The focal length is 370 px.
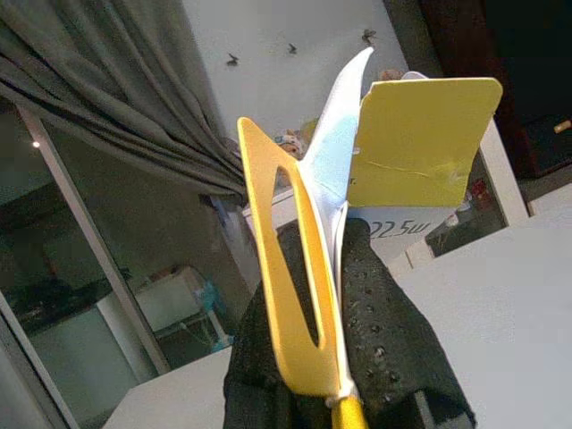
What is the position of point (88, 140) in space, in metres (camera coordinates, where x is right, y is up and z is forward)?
(-0.645, 0.232, 1.165)

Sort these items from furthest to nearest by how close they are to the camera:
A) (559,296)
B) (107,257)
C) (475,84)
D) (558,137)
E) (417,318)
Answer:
(107,257) → (558,137) → (559,296) → (475,84) → (417,318)

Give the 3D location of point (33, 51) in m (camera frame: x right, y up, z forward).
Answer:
(-0.791, 0.501, 1.123)

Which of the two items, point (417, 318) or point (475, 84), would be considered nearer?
point (417, 318)

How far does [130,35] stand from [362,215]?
1258 millimetres

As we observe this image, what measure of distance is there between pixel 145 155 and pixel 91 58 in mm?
336

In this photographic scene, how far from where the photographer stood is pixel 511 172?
38.33 inches

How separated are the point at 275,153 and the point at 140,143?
1.219 metres

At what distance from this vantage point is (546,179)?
1.003 m

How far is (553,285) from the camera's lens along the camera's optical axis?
40.8cm

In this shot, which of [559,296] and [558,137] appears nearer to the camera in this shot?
[559,296]

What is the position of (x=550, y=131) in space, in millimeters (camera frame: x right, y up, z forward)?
(730, 225, 1002)

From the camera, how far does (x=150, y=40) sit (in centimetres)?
112.1

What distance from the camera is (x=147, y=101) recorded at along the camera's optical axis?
3.819 ft

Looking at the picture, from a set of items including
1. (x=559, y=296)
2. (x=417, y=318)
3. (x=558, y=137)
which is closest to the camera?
(x=417, y=318)

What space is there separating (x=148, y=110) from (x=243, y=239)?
1.771 feet

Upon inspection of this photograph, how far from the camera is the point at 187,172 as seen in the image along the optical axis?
1224mm

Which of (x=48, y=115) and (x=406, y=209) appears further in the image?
(x=48, y=115)

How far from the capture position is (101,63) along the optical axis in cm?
113.2

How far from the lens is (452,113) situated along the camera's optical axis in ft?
0.315

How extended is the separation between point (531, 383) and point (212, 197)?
1131mm

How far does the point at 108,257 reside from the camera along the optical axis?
1.345 m

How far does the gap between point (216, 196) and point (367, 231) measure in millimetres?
1205
